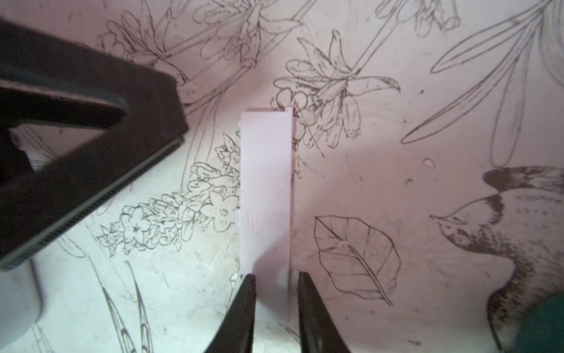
[request] Range to the spot at pixel (208, 34)? A rough figure will do.
[reply] 10cm
[request] Range to the spot at pixel (280, 202)? A rough figure will do.
[reply] 10cm
[request] Range to the spot at pixel (178, 308)? A rough figure will do.
[reply] 11cm
[request] Range to the spot at pixel (55, 28)? A rough figure will do.
[reply] 11cm
[request] Range to the spot at pixel (485, 301)? A rough figure will do.
[reply] 9cm
[request] Range to the spot at pixel (456, 284)? A rough figure will do.
[reply] 9cm
